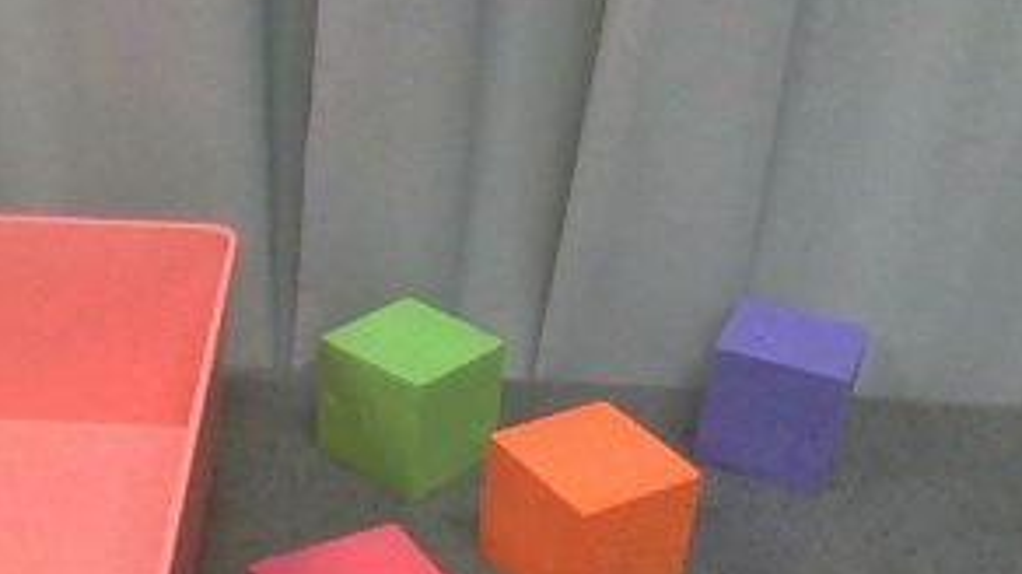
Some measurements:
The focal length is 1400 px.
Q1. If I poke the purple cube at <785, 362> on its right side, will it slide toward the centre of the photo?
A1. Yes

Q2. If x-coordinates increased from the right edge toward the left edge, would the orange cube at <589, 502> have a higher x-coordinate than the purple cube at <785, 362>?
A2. Yes

